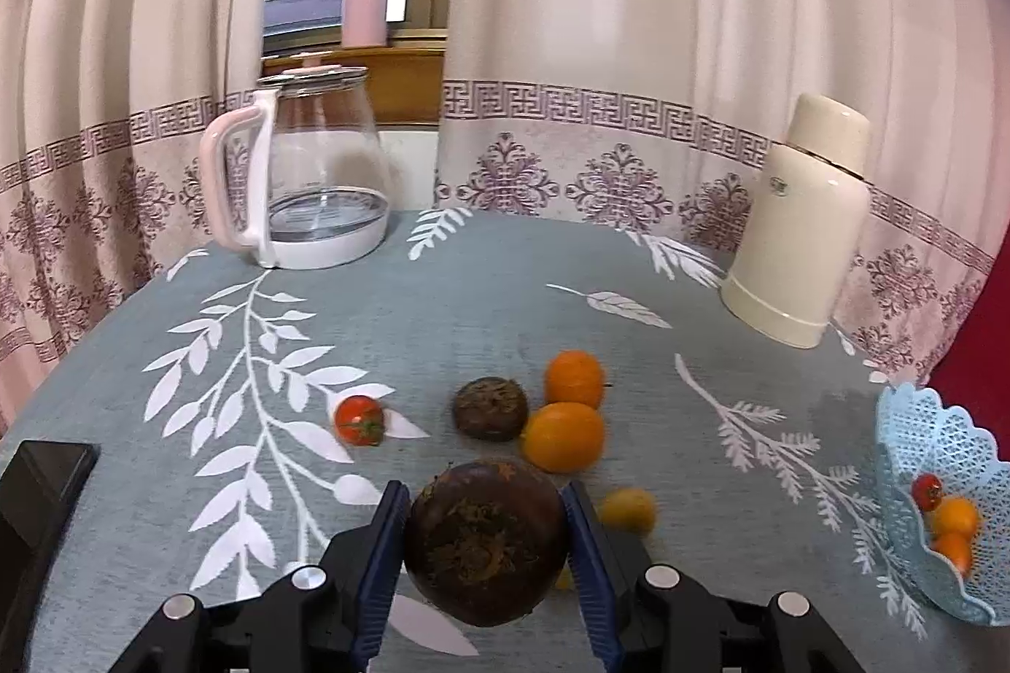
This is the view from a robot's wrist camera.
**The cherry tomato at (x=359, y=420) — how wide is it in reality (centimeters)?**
About 2.7 cm

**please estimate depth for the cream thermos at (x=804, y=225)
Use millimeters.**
About 310 mm

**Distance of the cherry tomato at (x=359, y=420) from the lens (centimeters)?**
About 22.0 cm

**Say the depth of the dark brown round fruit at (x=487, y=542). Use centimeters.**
About 9.8 cm

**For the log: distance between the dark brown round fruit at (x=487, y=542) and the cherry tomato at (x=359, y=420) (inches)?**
About 5.5 in

